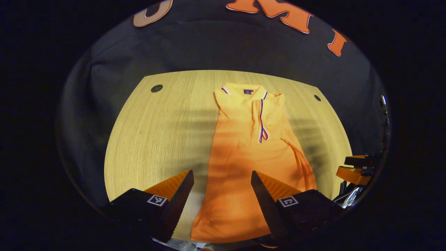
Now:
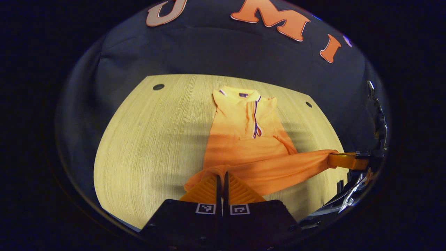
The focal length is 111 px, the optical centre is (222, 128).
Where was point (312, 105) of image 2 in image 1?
[321, 98]
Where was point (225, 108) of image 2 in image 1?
[228, 109]
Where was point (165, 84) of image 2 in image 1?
[164, 84]
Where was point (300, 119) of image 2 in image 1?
[308, 117]
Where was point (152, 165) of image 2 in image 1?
[159, 175]
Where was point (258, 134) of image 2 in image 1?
[265, 138]
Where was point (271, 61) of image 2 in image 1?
[276, 52]
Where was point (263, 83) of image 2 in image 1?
[269, 75]
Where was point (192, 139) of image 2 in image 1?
[196, 146]
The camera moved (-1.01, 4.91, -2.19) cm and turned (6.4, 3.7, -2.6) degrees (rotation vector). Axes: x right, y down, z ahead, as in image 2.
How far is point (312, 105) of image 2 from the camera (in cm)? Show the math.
Match in image 1: (321, 98)
Lens distortion: too large to triangulate
Estimated depth ~ 56.1 cm
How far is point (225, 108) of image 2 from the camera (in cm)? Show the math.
Match in image 1: (228, 109)
Lens distortion: small
Corrected for the turn = (228, 109) rotated by (-6.4, -3.7, 2.6) degrees = (221, 122)
Parallax in y = 122 - 108 = 14 px
Pixels from centre = 122 - 128 = -6 px
Depth = (focal length * move down - pixels from centre * move ahead) / parallax = (111 * 4.91 - (-6) * (-2.19)) / 14 = (545.01 - 13.14) / 14 = 531.87 / 14 = 38.0 cm
